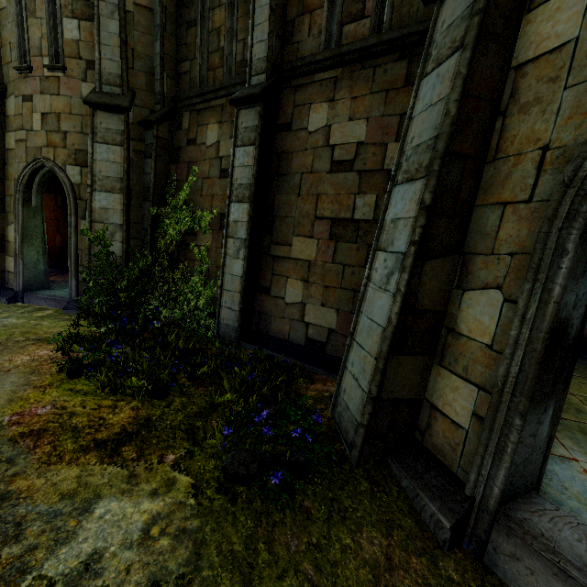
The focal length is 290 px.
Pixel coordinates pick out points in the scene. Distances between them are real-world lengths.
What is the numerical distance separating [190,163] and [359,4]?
16.5ft

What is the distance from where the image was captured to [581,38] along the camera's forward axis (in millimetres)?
2330

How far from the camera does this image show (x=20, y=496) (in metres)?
2.59

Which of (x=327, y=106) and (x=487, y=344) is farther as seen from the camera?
(x=327, y=106)

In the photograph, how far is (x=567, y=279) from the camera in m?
2.26

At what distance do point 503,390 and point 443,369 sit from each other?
71 cm

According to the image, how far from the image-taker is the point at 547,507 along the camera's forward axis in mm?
2738

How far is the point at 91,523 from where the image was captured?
241 cm

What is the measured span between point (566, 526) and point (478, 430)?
0.97m

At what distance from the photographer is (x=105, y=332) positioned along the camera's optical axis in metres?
5.77

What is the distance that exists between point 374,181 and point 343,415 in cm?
391

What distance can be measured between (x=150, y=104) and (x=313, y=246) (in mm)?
6375

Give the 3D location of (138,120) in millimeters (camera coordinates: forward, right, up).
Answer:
(7945, -4209, 4680)

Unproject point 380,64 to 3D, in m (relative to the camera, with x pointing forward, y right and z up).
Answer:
(5.09, 1.50, 3.97)

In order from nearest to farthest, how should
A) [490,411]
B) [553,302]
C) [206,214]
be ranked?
[553,302]
[490,411]
[206,214]

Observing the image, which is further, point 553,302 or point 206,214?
point 206,214

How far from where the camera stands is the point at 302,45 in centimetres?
592

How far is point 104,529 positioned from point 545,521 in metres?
3.77

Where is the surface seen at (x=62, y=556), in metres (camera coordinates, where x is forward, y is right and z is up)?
(2.16, -1.70, -1.94)

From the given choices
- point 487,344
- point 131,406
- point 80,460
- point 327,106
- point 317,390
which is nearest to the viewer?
point 487,344

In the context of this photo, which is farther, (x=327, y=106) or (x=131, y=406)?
(x=327, y=106)

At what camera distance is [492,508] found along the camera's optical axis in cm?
262

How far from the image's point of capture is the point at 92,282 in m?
7.27
